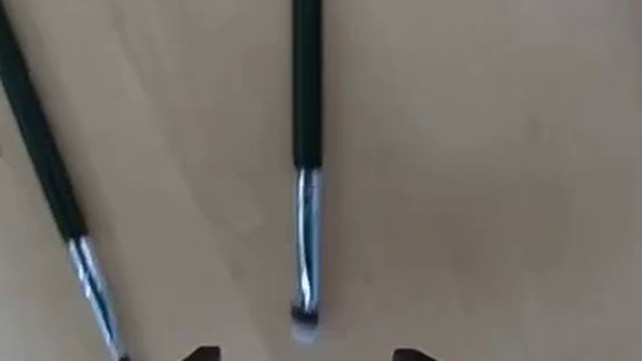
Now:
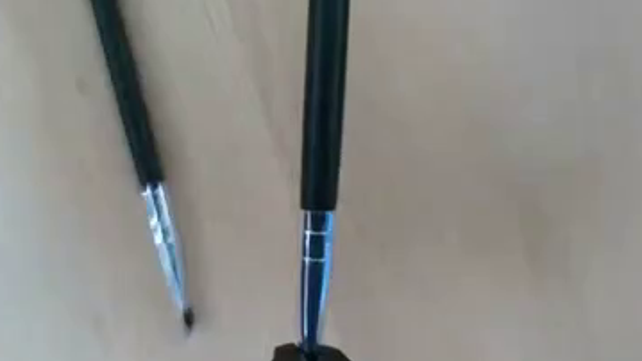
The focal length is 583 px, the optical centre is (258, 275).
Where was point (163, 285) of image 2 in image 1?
[97, 335]
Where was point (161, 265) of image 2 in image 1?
[93, 317]
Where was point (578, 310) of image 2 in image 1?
[508, 332]
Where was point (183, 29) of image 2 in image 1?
[90, 88]
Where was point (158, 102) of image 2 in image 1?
[74, 159]
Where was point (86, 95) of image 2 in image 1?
[5, 158]
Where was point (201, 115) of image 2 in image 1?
[116, 168]
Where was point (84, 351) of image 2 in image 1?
out of view
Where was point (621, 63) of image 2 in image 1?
[517, 88]
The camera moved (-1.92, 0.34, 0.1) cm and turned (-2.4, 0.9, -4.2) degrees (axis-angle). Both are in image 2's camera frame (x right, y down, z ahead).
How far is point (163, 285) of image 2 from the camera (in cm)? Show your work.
Match in image 1: (97, 335)
Lens distortion: small
Without the rotation = (97, 335) rotated by (2.4, -0.9, 4.2) degrees = (85, 298)
Parallax in x = 85 - 163 = -78 px
Pixels from centre = 85 - 258 = -173 px
Depth = (focal length × move right - pixels from centre × move ahead) / parallax = (583 × (-1.92) - (-173) × 0.1) / (-78) = (-1119.36 - (-17.3)) / (-78) = -1102.06 / (-78) = 14.1 cm
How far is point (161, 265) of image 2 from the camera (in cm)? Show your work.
Match in image 1: (93, 317)
Lens distortion: small
Without the rotation = (93, 317) rotated by (2.4, -0.9, 4.2) degrees = (82, 280)
Parallax in x = 82 - 161 = -79 px
Pixels from centre = 82 - 258 = -176 px
Depth = (focal length × move right - pixels from centre × move ahead) / parallax = (583 × (-1.92) - (-176) × 0.1) / (-79) = (-1119.36 - (-17.6)) / (-79) = -1101.76 / (-79) = 13.9 cm
